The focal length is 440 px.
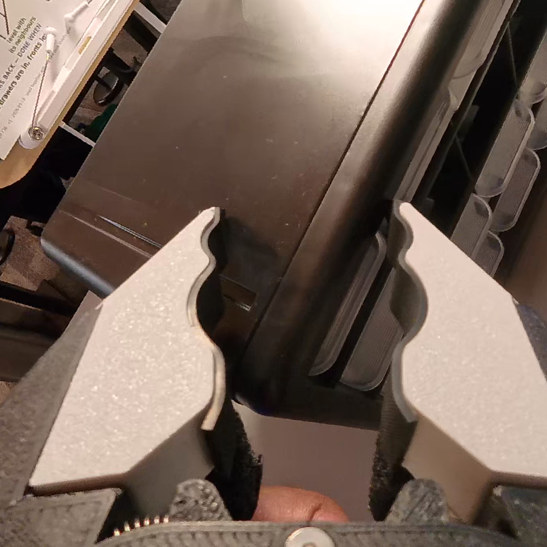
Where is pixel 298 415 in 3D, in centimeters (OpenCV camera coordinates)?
(0.9, 4.5, 14.2)

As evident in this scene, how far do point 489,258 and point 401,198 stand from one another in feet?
0.461

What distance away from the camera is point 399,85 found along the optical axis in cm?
13.7

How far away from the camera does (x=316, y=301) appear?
0.131m

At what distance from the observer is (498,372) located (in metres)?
0.075

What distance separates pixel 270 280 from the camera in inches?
5.39

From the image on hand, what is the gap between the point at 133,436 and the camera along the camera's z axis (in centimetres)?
7.1

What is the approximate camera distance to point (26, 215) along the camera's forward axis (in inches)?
66.16

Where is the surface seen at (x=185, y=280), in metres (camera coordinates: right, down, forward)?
(-0.019, 0.001, 0.103)

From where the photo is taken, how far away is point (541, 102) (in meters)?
0.259

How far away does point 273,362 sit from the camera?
0.129 meters

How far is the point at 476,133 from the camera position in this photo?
22.6cm

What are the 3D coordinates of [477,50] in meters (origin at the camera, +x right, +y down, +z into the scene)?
(0.076, -0.082, 0.154)
